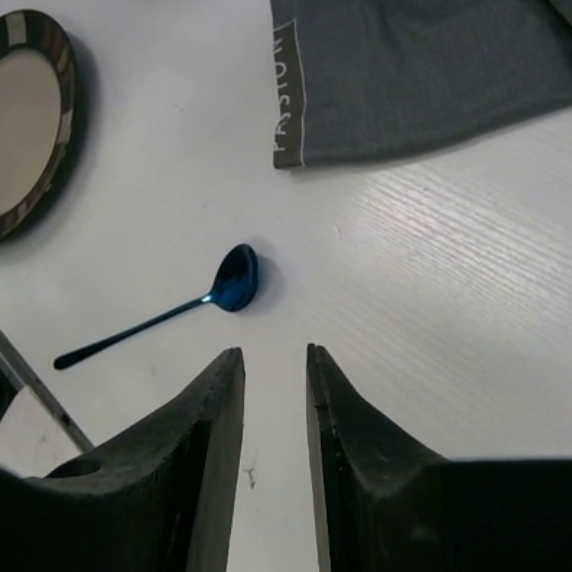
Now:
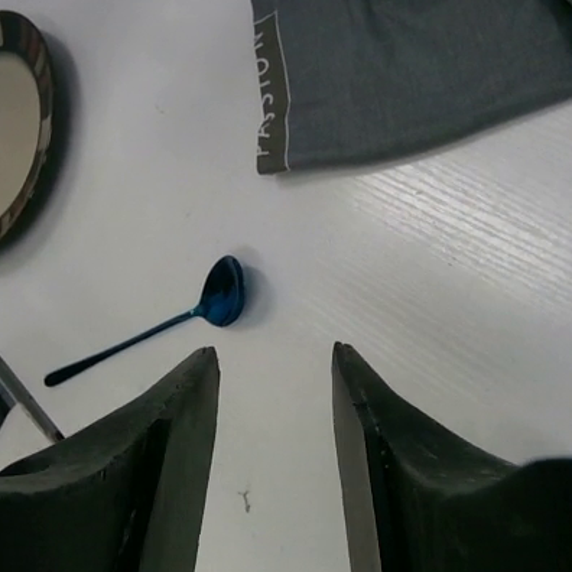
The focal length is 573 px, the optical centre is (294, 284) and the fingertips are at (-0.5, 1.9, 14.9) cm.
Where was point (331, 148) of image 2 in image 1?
[345, 146]
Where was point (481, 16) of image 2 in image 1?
[487, 30]
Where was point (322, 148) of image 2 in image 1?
[336, 145]
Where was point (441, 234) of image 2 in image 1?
[445, 228]
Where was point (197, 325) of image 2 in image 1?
[208, 311]
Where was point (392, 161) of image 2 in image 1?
[401, 159]
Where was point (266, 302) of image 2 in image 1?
[277, 289]
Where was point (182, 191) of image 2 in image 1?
[199, 184]
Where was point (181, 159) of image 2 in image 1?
[198, 154]
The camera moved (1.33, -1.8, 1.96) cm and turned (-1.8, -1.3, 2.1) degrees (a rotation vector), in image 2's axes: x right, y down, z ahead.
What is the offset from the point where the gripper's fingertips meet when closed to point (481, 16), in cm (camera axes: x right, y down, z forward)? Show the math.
Same point in image 1: (487, 30)
Lens distortion: small
With the camera's turn undone = (487, 30) rotated by (1.8, 1.3, -2.1) degrees = (495, -1)
Shift in y = -1 - 16 = -17 px
Pixels from centre = -1 - 284 = -285 px
Depth = (focal length * move down - pixels from centre * move ahead) / shift = (573 * (-1.8) - (-285) * 1.96) / (-17) = (-1031.4 - (-558.6)) / (-17) = -472.8 / (-17) = 27.8 cm
Right of the camera ≈ 9.2 cm
Down from the camera ≈ -13.1 cm
From the fingertips = (right, down, depth) - fingertips = (9.2, -13.1, 27.8) - (-0.5, 1.9, 14.9) = (9.7, -15.0, 12.9) cm
Would the fingertips close on that exact spot? no
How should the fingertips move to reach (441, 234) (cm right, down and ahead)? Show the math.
Same point in image 1: (445, 228)
Lens distortion: small
With the camera's turn undone = (445, 228) rotated by (1.8, 1.3, -2.1) degrees = (457, 204)
Shift in y = 204 - 234 = -30 px
Pixels from centre = 204 - 284 = -80 px
Depth = (focal length * move down - pixels from centre * move ahead) / shift = (573 * (-1.8) - (-80) * 1.96) / (-30) = (-1031.4 - (-156.8)) / (-30) = -874.6 / (-30) = 29.2 cm
Right of the camera = (x - centre x) * depth / focal length = (441 - 294) * 29.2 / 573 = 7.5 cm
Down from the camera = (y - centre y) * depth / focal length = (234 - 284) * 29.2 / 573 = -2.5 cm
From the fingertips = (right, down, depth) - fingertips = (7.5, -2.5, 29.2) - (-0.5, 1.9, 14.9) = (8.0, -4.4, 14.3) cm
Would the fingertips close on that exact spot? no
